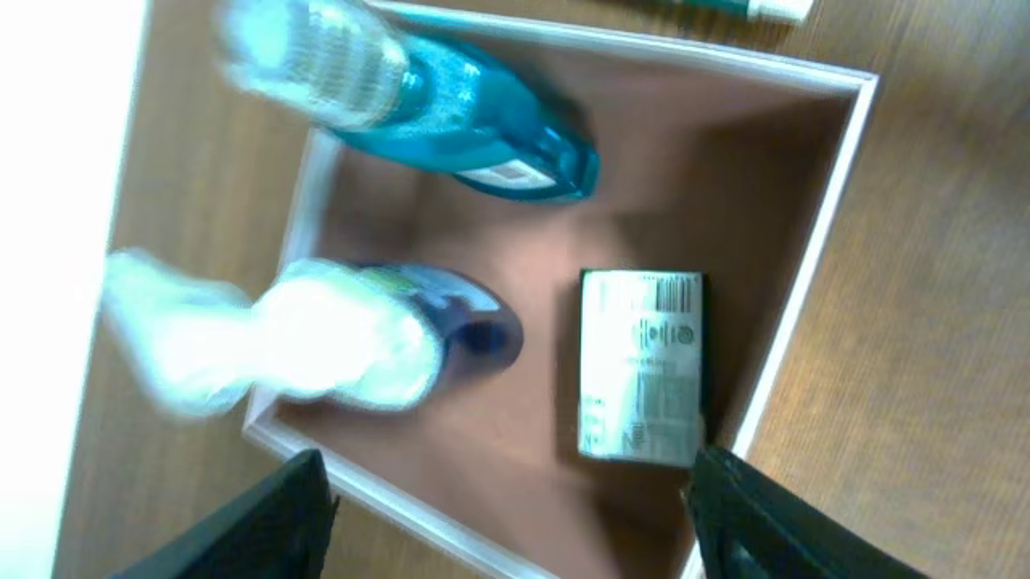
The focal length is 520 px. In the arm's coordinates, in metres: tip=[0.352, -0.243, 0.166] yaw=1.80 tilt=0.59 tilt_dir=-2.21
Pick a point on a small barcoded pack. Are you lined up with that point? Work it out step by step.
Small barcoded pack: at (639, 369)
Going straight down, the gripper lands at: (651, 362)
Gap right in the image ~ -0.005 m
Gap up in the image ~ -0.003 m
Image right, in the arm's axes = (cos(yaw), sin(yaw)) = (cos(1.80), sin(1.80)) = (-0.227, 0.974)
Image up, in the arm's axes = (-sin(yaw), cos(yaw)) = (-0.974, -0.227)
Move = gap right * image right + gap up * image up = -0.005 * (-0.227, 0.974) + (-0.003) * (-0.974, -0.227) = (0.004, -0.004) m
New position = tip + move = (0.352, -0.243) + (0.004, -0.004) = (0.356, -0.247) m
Length of the move = sqrt(0.004**2 + (-0.004)**2) = 0.006 m
Lined up (within 0.02 m)? 0.006 < 0.02, so yes
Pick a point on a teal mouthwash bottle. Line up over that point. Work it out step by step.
Teal mouthwash bottle: at (467, 119)
Going straight down, the gripper lands at: (651, 362)
Gap right in the image ~ -0.035 m
Gap up in the image ~ 0.082 m
Image right, in the arm's axes = (cos(yaw), sin(yaw)) = (cos(1.80), sin(1.80)) = (-0.227, 0.974)
Image up, in the arm's axes = (-sin(yaw), cos(yaw)) = (-0.974, -0.227)
Move = gap right * image right + gap up * image up = -0.035 * (-0.227, 0.974) + 0.082 * (-0.974, -0.227) = (-0.072, -0.053) m
New position = tip + move = (0.352, -0.243) + (-0.072, -0.053) = (0.280, -0.296) m
Length of the move = sqrt((-0.072)**2 + (-0.053)**2) = 0.089 m
Lined up before the move (within 0.02 m)? 0.089 >= 0.02, so no
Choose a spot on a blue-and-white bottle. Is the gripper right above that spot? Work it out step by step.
Blue-and-white bottle: at (370, 328)
Going straight down, the gripper lands at: (651, 362)
Gap right in the image ~ -0.085 m
Gap up in the image ~ 0.019 m
Image right, in the arm's axes = (cos(yaw), sin(yaw)) = (cos(1.80), sin(1.80)) = (-0.227, 0.974)
Image up, in the arm's axes = (-sin(yaw), cos(yaw)) = (-0.974, -0.227)
Move = gap right * image right + gap up * image up = -0.085 * (-0.227, 0.974) + 0.019 * (-0.974, -0.227) = (0.001, -0.087) m
New position = tip + move = (0.352, -0.243) + (0.001, -0.087) = (0.353, -0.330) m
Length of the move = sqrt(0.001**2 + (-0.087)**2) = 0.087 m
Lined up (within 0.02 m)? 0.087 >= 0.02, so no
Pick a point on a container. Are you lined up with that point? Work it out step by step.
Container: at (805, 256)
Going straight down, the gripper lands at: (651, 362)
Gap right in the image ~ 0.055 m
Gap up in the image ~ 0.044 m
Image right, in the arm's axes = (cos(yaw), sin(yaw)) = (cos(1.80), sin(1.80)) = (-0.227, 0.974)
Image up, in the arm's axes = (-sin(yaw), cos(yaw)) = (-0.974, -0.227)
Move = gap right * image right + gap up * image up = 0.055 * (-0.227, 0.974) + 0.044 * (-0.974, -0.227) = (-0.055, 0.044) m
New position = tip + move = (0.352, -0.243) + (-0.055, 0.044) = (0.297, -0.199) m
Length of the move = sqrt((-0.055)**2 + 0.044**2) = 0.070 m
Lined up (within 0.02 m)? 0.070 >= 0.02, so no
